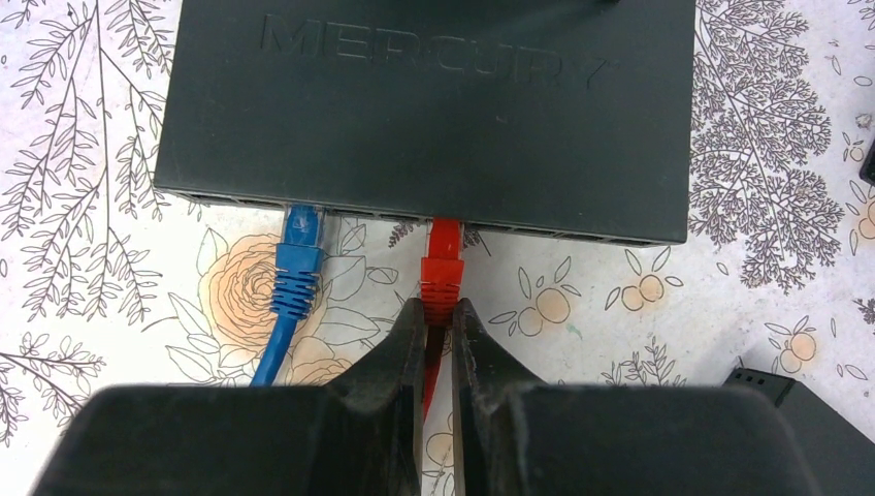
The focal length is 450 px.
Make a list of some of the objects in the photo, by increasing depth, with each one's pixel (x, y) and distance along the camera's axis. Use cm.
- black plastic part: [841, 459]; 13.2 cm
- black plastic part: [555, 118]; 13.3 cm
- blue ethernet cable: [299, 256]; 13.8 cm

